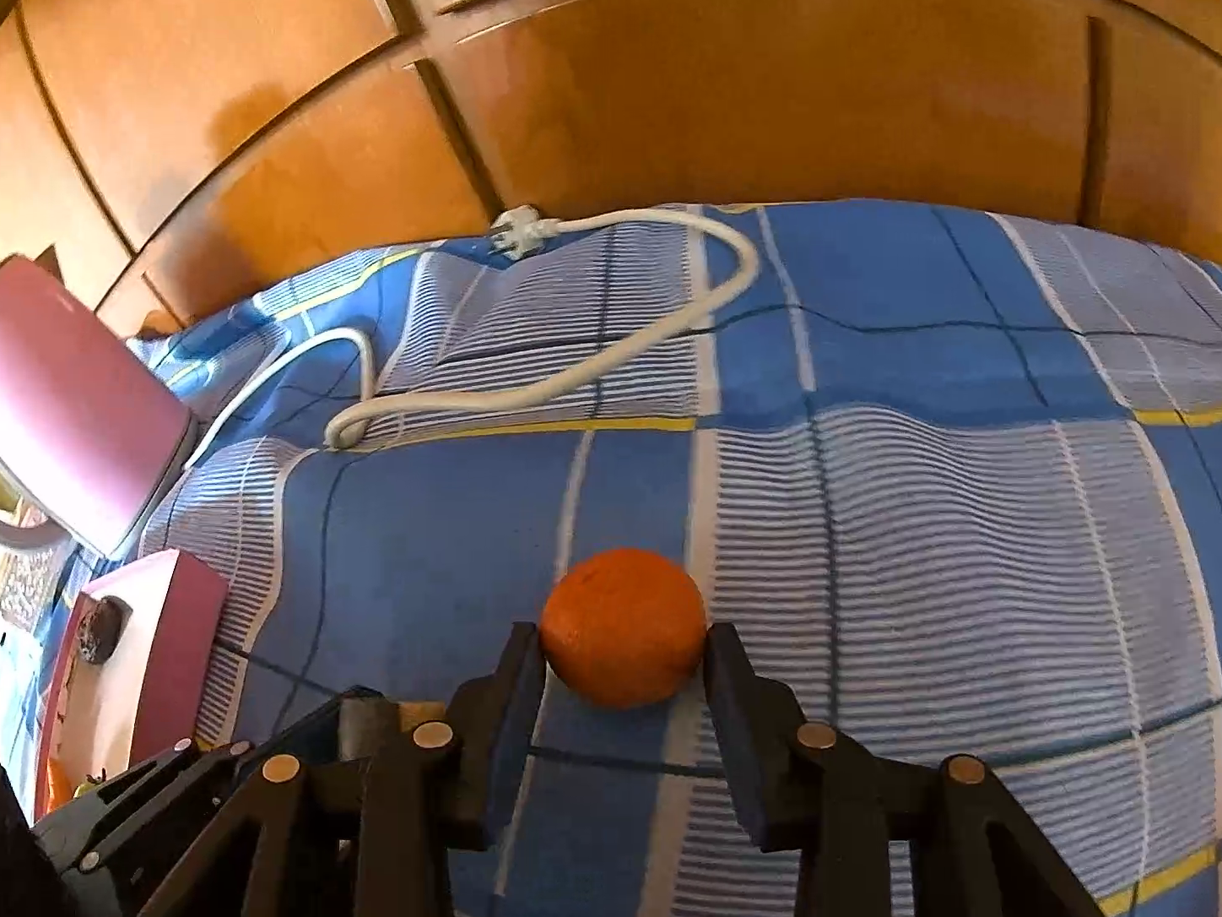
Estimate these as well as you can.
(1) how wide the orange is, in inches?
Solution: 1.5 inches
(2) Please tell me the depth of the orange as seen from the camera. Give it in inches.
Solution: 4.3 inches
